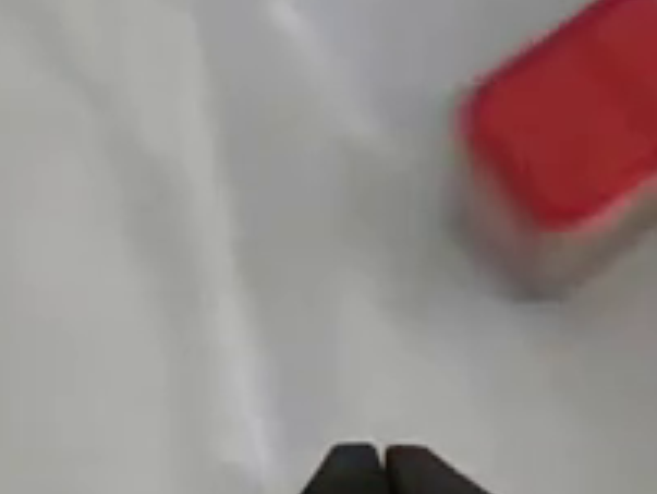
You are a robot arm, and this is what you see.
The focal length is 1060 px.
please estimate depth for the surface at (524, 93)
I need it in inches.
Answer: 11
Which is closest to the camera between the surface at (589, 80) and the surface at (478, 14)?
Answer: surface at (589, 80)
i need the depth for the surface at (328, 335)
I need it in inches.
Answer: 14
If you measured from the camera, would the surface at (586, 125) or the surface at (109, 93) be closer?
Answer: surface at (586, 125)
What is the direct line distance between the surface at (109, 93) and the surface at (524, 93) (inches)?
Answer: 7
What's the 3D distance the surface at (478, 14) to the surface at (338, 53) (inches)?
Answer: 2
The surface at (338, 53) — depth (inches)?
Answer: 15
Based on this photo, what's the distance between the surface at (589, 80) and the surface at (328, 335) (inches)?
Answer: 5
